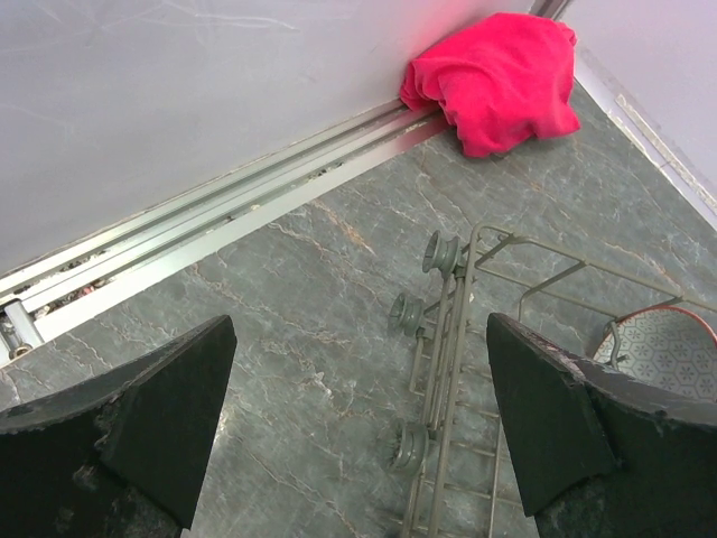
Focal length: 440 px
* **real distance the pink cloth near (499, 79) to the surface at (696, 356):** 10.9 in
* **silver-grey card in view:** No
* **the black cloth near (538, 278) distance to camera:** Black cloth not found
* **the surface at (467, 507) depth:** 12.3 in
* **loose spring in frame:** No
